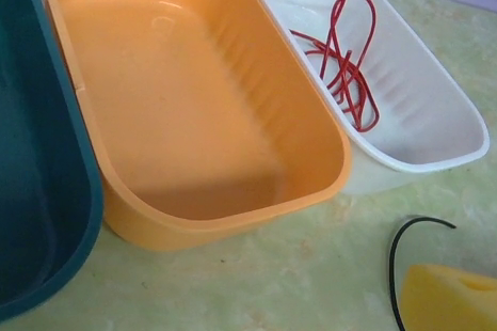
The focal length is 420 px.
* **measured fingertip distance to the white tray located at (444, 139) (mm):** 344
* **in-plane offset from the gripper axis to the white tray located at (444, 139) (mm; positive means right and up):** 215, -111
